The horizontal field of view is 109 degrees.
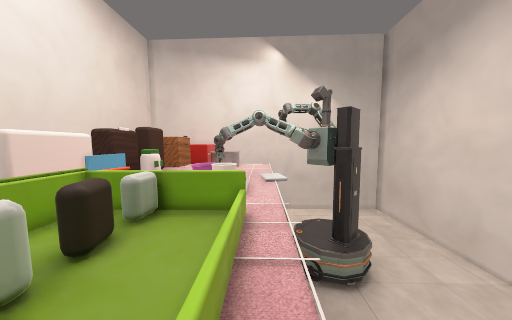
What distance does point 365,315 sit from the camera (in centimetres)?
102.1

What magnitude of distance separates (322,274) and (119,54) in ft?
9.483

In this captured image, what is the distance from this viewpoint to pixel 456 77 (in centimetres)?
156.2

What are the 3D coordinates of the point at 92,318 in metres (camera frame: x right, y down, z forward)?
(-0.185, 0.179, 0.209)

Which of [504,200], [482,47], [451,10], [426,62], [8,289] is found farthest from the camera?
[426,62]

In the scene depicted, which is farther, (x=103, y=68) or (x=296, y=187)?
(x=296, y=187)

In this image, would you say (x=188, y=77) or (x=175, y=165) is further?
(x=188, y=77)

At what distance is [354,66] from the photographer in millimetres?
2504

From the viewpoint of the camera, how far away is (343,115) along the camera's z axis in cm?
121.6

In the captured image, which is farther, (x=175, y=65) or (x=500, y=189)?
(x=175, y=65)

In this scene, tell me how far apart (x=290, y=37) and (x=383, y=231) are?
2.641 m

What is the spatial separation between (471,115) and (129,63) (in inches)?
134.22

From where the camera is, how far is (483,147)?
4.505 ft

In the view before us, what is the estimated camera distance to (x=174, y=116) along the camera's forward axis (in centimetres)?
264.9

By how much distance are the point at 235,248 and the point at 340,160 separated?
1.089 metres

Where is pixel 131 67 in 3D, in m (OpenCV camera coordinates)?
(-1.525, -1.133, 2.264)

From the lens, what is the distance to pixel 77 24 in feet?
5.263

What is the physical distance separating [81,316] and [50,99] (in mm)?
1909

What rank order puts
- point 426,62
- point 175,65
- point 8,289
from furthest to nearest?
point 175,65 → point 426,62 → point 8,289

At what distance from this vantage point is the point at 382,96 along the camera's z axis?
2526 mm

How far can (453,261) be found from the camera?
1.480m

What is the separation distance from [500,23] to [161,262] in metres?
2.355

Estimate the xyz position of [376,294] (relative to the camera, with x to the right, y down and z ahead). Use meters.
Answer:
(0.757, 0.845, 1.162)
